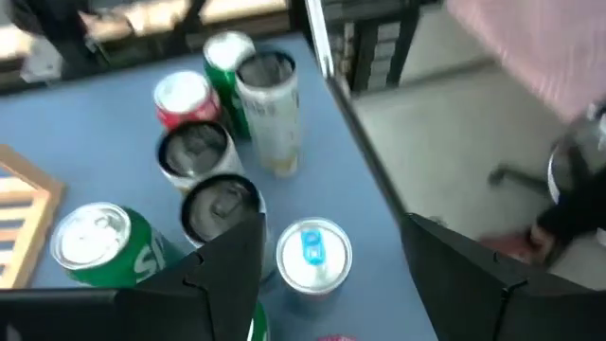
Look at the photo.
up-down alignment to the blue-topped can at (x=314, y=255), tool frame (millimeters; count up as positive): -70
